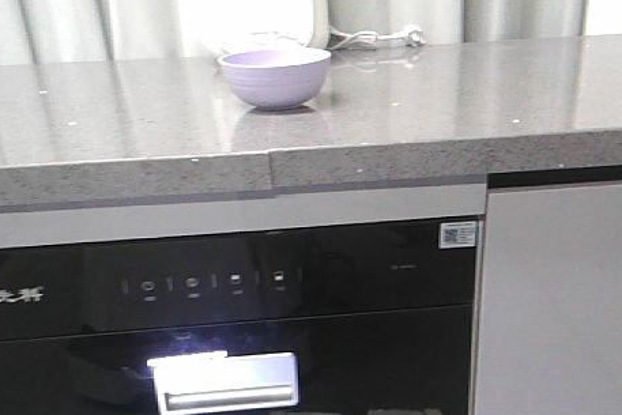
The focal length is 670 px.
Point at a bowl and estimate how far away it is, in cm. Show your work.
Location: (274, 79)
Endpoints: (226, 78), (324, 78)
Span in pixels = 324 − 226 = 98 px
Physical span ≈ 11.4 cm
Depth = focal length × physical span / span in pixels = 670 × 11.4 / 98 = 77.9 cm
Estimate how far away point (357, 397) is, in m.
0.83
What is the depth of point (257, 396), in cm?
81.5
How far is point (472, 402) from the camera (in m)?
0.84
